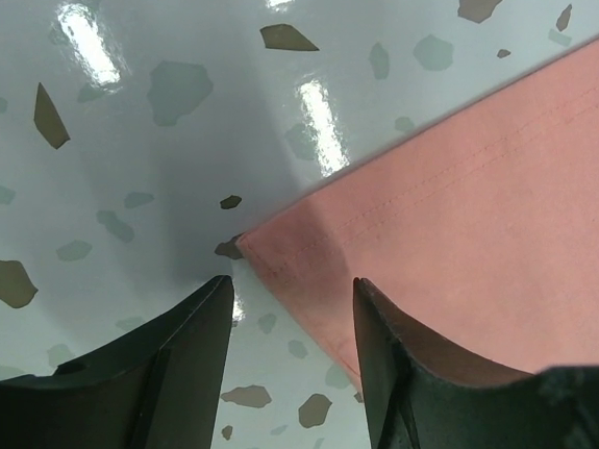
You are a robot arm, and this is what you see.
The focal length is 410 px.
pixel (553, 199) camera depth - 170 millimeters
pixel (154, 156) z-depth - 133 millimeters
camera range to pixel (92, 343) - 155 millimeters
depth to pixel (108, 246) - 141 millimeters
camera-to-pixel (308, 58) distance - 130 millimeters
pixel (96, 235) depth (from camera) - 139 millimeters
